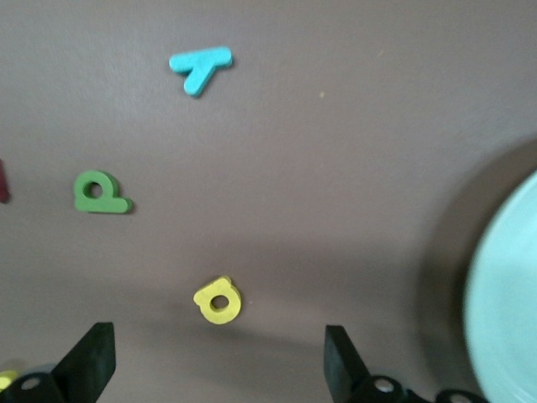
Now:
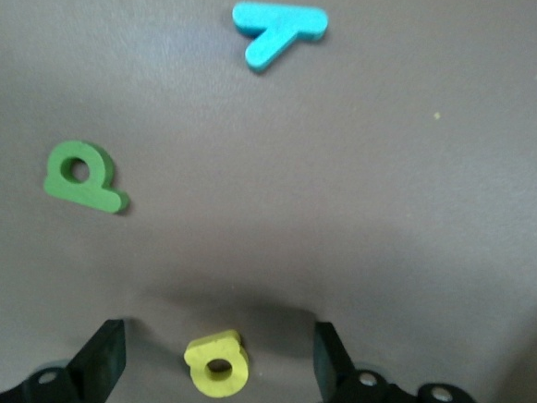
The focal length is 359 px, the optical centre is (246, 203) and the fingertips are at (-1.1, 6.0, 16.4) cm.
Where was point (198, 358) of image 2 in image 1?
[203, 298]
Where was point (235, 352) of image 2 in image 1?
[228, 288]
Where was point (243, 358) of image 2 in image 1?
[235, 291]
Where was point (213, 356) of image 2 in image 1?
[213, 294]
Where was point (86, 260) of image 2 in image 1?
[114, 250]
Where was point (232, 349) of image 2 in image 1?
[225, 287]
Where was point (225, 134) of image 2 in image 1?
[184, 142]
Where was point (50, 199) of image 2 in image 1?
[80, 214]
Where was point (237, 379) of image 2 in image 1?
[234, 307]
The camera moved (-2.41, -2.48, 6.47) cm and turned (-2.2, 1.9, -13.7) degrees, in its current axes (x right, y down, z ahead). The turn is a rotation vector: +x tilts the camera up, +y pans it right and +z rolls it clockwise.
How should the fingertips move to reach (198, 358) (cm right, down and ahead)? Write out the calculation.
In image 1: (203, 298)
Lens distortion: small
Without the rotation = (203, 298) rotated by (2.2, -1.9, 13.7) degrees = (172, 270)
Shift in y = 270 - 358 = -88 px
Pixels from centre = 270 - 203 = 67 px
Depth = (focal length × move down - pixels from centre × move ahead) / shift = (359 × (-2.48) - 67 × 6.47) / (-88) = (-890.32 - 433.49) / (-88) = -1323.81 / (-88) = 15.0 cm
Right of the camera = (x - centre x) × depth / focal length = (198 - 246) × 15.0 / 359 = -2.0 cm
Down from the camera = (y - centre y) × depth / focal length = (358 - 203) × 15.0 / 359 = 6.5 cm
From the fingertips = (right, down, depth) - fingertips = (-2.0, 6.5, 15.0) - (-1.1, 6.0, 16.4) = (-0.9, 0.5, -1.4) cm
Is that point where the fingertips would close? yes
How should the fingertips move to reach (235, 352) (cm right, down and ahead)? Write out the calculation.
In image 1: (228, 288)
Lens distortion: small
Without the rotation = (228, 288) rotated by (2.2, -1.9, 13.7) degrees = (198, 266)
Shift in y = 266 - 352 = -86 px
Pixels from centre = 266 - 203 = 63 px
Depth = (focal length × move down - pixels from centre × move ahead) / shift = (359 × (-2.48) - 63 × 6.47) / (-86) = (-890.32 - 407.61) / (-86) = -1297.93 / (-86) = 15.1 cm
Right of the camera = (x - centre x) × depth / focal length = (235 - 246) × 15.1 / 359 = -0.5 cm
Down from the camera = (y - centre y) × depth / focal length = (352 - 203) × 15.1 / 359 = 6.3 cm
From the fingertips = (right, down, depth) - fingertips = (-0.5, 6.3, 15.1) - (-1.1, 6.0, 16.4) = (0.6, 0.3, -1.3) cm
Is that point where the fingertips would close? yes
